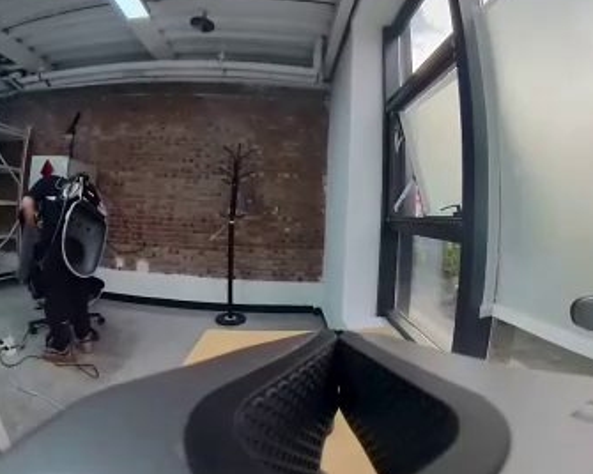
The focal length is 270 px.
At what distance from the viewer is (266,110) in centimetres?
278.9

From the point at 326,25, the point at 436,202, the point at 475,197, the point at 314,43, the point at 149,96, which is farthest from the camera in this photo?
the point at 149,96

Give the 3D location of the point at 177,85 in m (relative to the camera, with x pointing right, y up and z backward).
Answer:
(-1.427, 1.705, -2.729)

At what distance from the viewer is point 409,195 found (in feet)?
5.659

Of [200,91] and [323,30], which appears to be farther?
[200,91]

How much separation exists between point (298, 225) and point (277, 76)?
1607mm

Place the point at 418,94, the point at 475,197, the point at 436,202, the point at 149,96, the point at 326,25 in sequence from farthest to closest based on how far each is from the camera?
the point at 149,96 → the point at 326,25 → the point at 436,202 → the point at 418,94 → the point at 475,197

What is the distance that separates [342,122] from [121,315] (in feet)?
9.266

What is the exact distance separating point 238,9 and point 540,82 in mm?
2468

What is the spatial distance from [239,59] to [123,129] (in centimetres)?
161.0

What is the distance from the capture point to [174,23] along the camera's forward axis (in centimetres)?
211.2

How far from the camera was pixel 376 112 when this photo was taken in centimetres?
171.3

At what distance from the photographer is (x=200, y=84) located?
107.71 inches

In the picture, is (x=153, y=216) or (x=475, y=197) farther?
(x=153, y=216)

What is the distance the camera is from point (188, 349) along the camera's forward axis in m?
2.097

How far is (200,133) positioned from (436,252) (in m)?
2.631

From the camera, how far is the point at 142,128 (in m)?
2.763

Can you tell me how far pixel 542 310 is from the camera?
624 mm

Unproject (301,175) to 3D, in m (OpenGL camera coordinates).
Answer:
(0.051, 0.668, -2.882)

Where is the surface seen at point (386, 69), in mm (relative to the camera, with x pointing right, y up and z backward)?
(646, 1236, -1662)

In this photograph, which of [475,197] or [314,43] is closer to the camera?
[475,197]

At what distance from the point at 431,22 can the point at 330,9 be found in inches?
40.95

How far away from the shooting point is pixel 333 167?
2408 millimetres
